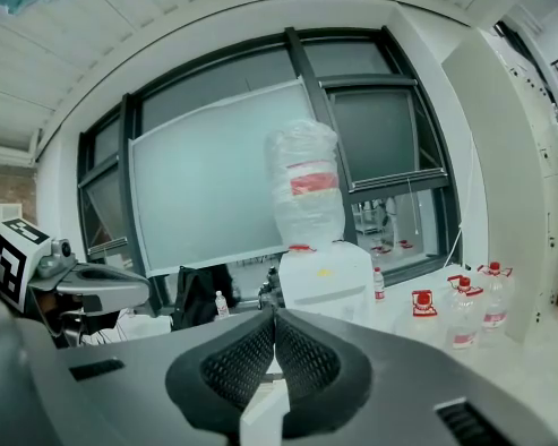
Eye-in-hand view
[request] Can you tell me which is farther away, the spot at (215, 126) or the dispenser @ (326, 277)?
[reply] The spot at (215, 126).
[request] Can you tell me which is farther away, the spot at (406, 314) or the spot at (355, 88)?
[reply] The spot at (355, 88).
[request] Can you tell me which is farther away, the spot at (162, 258) or the spot at (284, 82)?
[reply] The spot at (162, 258).
[request] Does the gap between the lens and the spot at (180, 207) exceed 2.3 feet?
[reply] Yes.
[request] Along the viewing direction, how far away is the spot at (209, 154)? Roughly is fine. Don't use digits.
[reply] Four feet.
[request] I'd like to know the distance between the spot at (180, 207) and the spot at (284, 82). Roughly is fine. Don't use digits.
[reply] Four feet.
